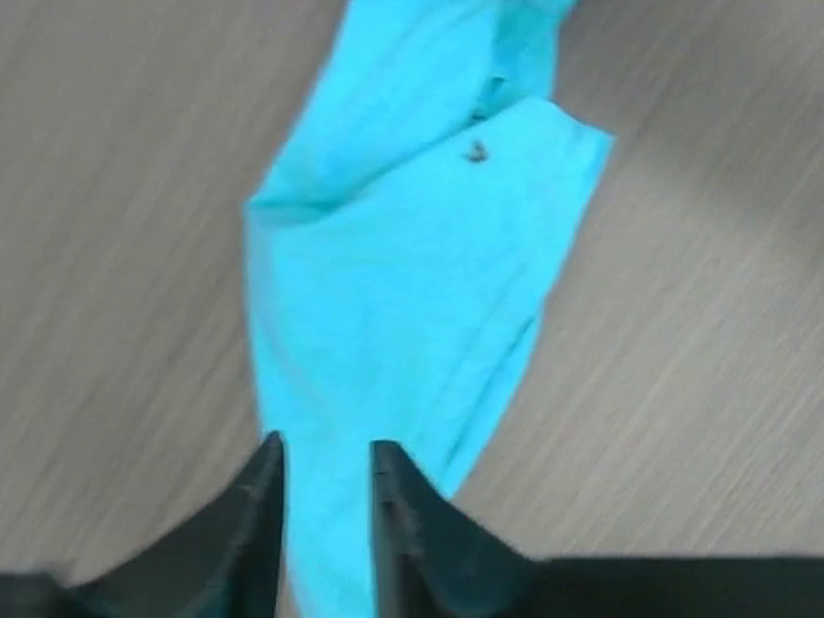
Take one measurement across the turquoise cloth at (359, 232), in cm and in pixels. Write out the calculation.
Physical size ≈ 16.6 cm
Endpoints: (257, 193), (542, 303)
Apparent size = √((542 − 257)² + (303 − 193)²) = 305 px
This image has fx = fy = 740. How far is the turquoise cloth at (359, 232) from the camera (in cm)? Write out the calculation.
Distance from the camera = focal length × physical size / apparent size = 740 × 16.6 / 305 = 40.3 cm
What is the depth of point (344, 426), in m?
0.39
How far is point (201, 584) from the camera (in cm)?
7.5
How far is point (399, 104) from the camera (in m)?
0.38
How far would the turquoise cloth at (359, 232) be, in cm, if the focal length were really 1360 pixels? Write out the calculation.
Distance from the camera = focal length × physical size / apparent size = 1360 × 16.6 / 305 = 74.0 cm
